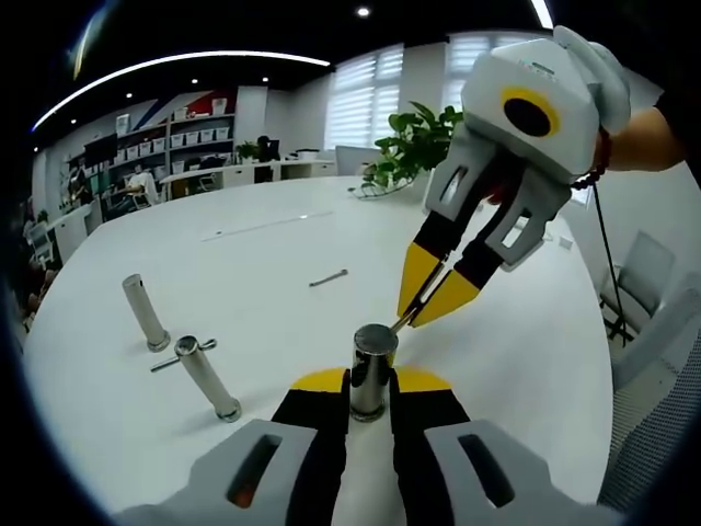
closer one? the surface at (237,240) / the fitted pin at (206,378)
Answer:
The fitted pin at (206,378), I think.
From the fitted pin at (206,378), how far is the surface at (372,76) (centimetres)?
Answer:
Approximately 409.6 cm.
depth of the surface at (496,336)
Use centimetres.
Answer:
Close to 19.2 cm.
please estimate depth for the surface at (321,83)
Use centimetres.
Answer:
Roughly 368.1 cm.
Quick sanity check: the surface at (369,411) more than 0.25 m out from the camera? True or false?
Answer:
False
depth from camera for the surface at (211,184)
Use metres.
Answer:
Looks like 3.322 m.
